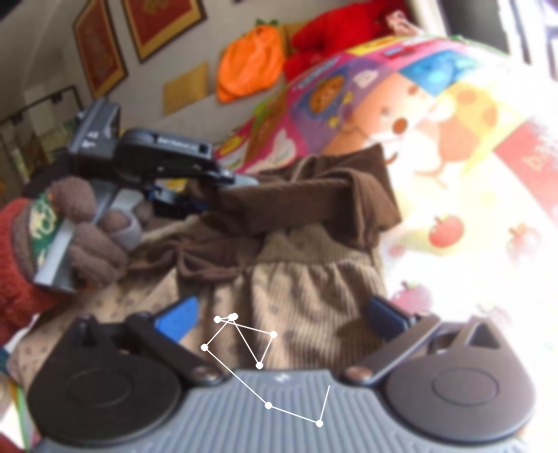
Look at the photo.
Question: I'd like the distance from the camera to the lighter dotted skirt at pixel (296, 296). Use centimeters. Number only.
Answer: 16.6

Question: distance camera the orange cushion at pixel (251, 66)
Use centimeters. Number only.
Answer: 100.1

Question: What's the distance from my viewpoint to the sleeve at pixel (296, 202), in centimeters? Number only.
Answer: 19.4

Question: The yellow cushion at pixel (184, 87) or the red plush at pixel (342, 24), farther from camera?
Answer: yellow cushion

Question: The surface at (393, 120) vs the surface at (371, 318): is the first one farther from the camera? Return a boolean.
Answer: True

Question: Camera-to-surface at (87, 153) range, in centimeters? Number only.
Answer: 16.2

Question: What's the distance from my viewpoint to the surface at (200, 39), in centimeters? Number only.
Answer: 116.9

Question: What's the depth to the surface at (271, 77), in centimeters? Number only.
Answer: 97.2

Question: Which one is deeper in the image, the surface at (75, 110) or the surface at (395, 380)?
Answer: surface at (75, 110)

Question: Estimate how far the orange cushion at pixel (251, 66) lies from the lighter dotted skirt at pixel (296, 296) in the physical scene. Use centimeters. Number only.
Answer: 117.3

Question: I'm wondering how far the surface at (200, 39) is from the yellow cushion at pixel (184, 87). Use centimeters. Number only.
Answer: 32.0

